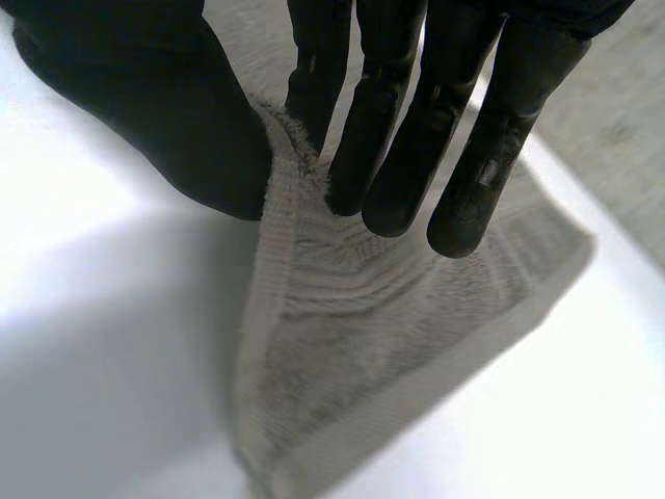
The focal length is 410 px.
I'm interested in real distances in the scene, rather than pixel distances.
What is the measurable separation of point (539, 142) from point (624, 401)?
1.167 ft

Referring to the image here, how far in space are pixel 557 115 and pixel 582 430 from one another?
42.6 centimetres

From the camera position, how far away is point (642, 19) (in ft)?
1.62

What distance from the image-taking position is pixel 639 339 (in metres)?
0.42

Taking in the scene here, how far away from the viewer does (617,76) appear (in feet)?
1.70

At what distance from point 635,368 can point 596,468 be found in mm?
125

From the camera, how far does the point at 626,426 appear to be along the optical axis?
1.184 feet

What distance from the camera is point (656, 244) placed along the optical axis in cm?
52.7

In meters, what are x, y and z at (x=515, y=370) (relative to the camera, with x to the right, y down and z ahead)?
(0.149, 0.099, 0.324)

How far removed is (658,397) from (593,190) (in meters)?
0.28

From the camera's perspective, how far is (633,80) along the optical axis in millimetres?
510

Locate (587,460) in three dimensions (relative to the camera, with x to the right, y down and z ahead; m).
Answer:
(0.209, 0.173, 0.328)

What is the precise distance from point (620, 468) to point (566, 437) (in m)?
0.06

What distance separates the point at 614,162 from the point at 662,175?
0.177 feet

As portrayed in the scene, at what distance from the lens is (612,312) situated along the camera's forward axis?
419 mm

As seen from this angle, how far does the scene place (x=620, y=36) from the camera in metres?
0.51

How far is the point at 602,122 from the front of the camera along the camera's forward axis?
1.772 ft

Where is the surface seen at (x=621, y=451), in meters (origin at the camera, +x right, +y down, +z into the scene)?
(0.251, 0.176, 0.347)
